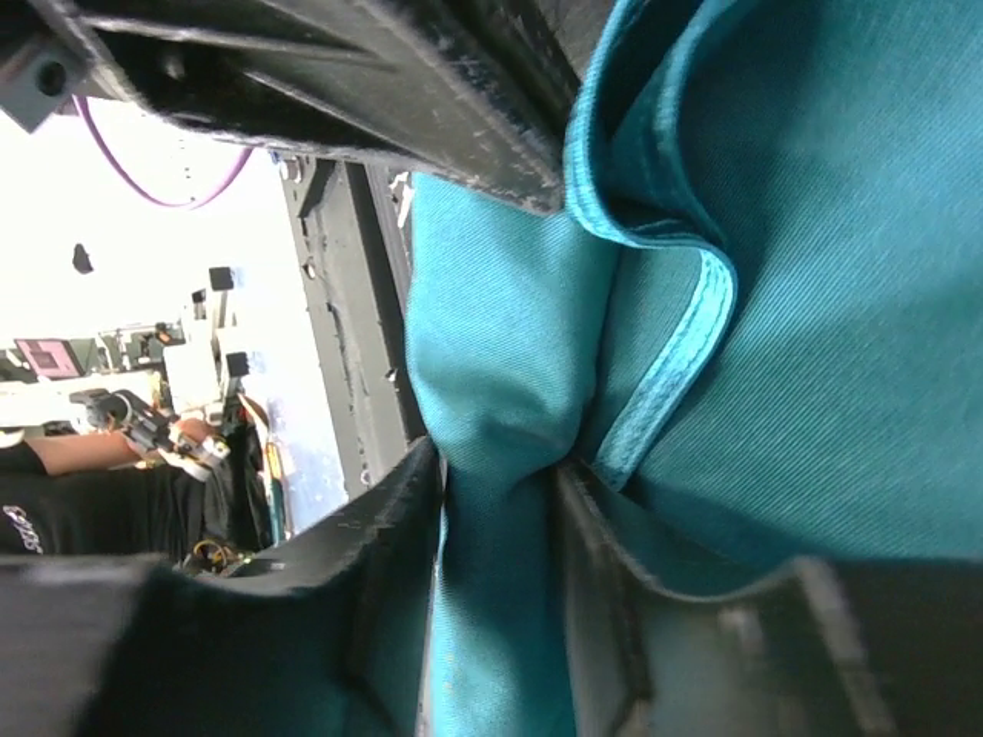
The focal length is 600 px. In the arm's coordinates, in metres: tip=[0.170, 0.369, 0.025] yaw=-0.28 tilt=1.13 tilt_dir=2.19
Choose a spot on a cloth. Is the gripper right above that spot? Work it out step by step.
Cloth: pixel (742, 323)
Where the gripper would land: (553, 438)
Error right in the image ≈ 0.055 m
Error up in the image ≈ 0.039 m
Image right, in the arm's axes = (cos(yaw), sin(yaw)) = (cos(-0.28), sin(-0.28)) = (0.961, -0.276)
Image up, in the arm's axes = (-sin(yaw), cos(yaw)) = (0.276, 0.961)
Move = error right × image right + error up × image up = 0.055 × (0.961, -0.276) + 0.039 × (0.276, 0.961) = (0.064, 0.022) m
New position = tip + move = (0.170, 0.369) + (0.064, 0.022) = (0.234, 0.391) m
Length of the move = √(0.064² + 0.022²) = 0.068 m
Lined up (within 0.02 m)? 0.068 ≥ 0.02, so no
